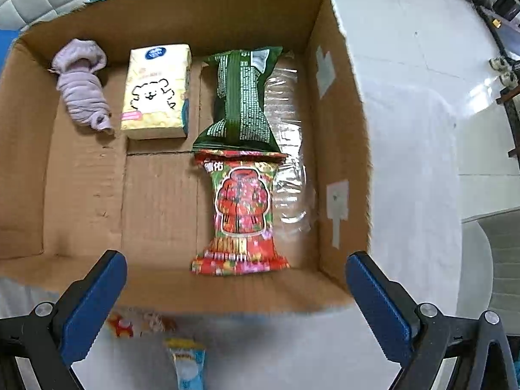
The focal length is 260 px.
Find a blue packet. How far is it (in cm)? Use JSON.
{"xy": [188, 385], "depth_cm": 19.7}
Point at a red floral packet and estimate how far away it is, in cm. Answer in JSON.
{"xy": [242, 246], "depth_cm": 20.8}
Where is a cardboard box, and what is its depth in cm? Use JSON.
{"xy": [74, 194], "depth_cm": 25.2}
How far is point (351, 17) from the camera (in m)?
1.029
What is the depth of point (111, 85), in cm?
25.7
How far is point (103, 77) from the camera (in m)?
0.261
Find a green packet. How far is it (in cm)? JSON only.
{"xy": [240, 125], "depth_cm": 21.4}
